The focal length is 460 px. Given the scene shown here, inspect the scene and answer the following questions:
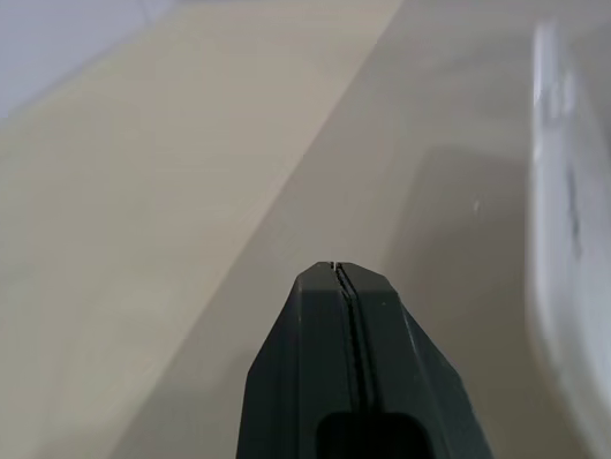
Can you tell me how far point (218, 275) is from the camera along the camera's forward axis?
24.8 centimetres

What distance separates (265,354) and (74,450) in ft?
0.522

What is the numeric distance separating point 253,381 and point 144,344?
0.174 meters

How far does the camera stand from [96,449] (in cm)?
17.7

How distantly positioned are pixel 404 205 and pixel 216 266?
0.370 ft

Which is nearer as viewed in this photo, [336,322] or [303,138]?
[336,322]

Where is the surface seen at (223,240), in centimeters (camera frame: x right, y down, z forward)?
(-4.9, 0.7, 27.1)

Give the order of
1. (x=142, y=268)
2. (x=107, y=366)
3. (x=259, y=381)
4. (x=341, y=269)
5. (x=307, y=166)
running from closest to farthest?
(x=259, y=381) < (x=341, y=269) < (x=107, y=366) < (x=142, y=268) < (x=307, y=166)

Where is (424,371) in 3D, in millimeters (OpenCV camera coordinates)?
(17, 20, 62)

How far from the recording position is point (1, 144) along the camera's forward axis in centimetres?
44.1

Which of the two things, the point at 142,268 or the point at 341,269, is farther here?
the point at 142,268

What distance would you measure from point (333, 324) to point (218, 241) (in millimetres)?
211

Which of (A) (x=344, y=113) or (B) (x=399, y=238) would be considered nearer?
(B) (x=399, y=238)

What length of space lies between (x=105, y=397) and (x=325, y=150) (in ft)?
0.699

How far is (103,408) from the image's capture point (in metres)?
0.192

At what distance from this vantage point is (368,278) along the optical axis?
0.262ft

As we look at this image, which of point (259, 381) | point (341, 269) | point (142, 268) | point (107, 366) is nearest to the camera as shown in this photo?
point (259, 381)

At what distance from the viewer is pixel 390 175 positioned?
290mm

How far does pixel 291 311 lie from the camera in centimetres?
7.2

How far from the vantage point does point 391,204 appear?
10.52 inches

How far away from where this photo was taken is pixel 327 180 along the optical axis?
300 millimetres

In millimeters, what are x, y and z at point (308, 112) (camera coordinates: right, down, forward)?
(2, -96, 377)
